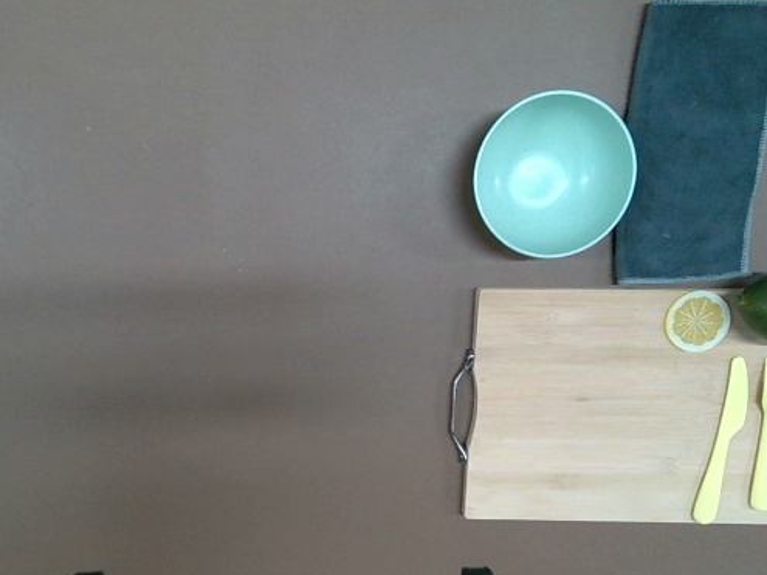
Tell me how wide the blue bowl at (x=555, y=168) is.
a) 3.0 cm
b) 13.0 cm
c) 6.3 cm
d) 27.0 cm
b)
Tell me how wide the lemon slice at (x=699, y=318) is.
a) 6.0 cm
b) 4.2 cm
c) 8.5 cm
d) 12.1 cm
a)
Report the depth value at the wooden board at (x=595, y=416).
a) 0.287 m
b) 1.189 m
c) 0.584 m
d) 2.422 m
c)
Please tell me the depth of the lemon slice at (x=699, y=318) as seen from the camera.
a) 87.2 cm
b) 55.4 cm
b)
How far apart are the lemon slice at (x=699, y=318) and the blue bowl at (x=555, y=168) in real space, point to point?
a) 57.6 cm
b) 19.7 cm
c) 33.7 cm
b)
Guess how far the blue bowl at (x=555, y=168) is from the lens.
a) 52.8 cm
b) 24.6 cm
a)
